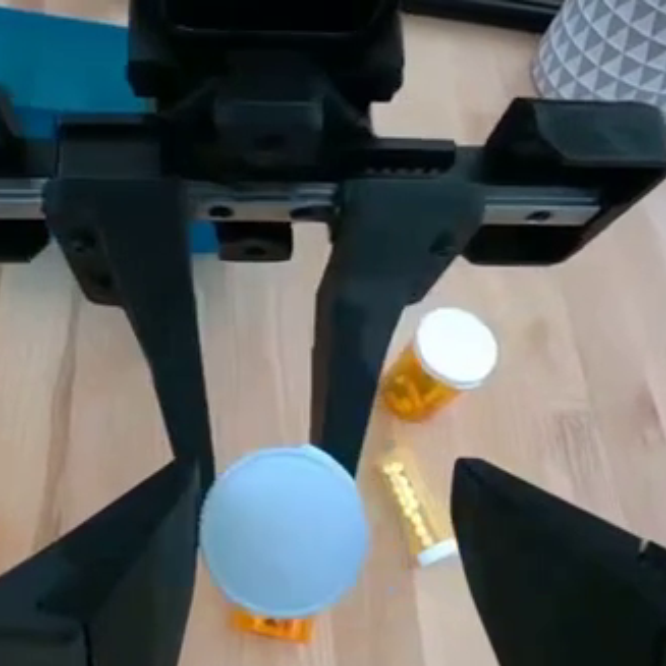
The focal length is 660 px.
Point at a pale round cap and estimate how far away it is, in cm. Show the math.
Location: (284, 518)
Edge pixels: (284, 449), (284, 618)
Span in the image = 618 - 449 = 169 px
True span: about 2.6 cm
Depth = focal length * true span / span in the image = 660 * 2.6 / 169 = 10.2 cm
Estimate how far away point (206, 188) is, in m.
0.159
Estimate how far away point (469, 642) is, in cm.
34.7
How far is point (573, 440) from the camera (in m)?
0.412
